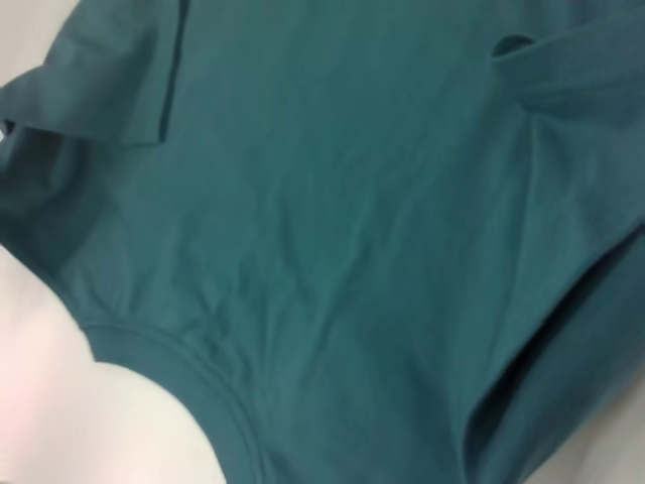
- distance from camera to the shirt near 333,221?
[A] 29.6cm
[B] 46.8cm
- A
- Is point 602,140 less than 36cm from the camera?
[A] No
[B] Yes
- B
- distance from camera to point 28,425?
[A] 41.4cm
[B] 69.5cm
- A
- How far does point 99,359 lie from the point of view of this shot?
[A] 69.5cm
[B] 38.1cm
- B
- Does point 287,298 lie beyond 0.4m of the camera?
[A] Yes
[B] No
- B
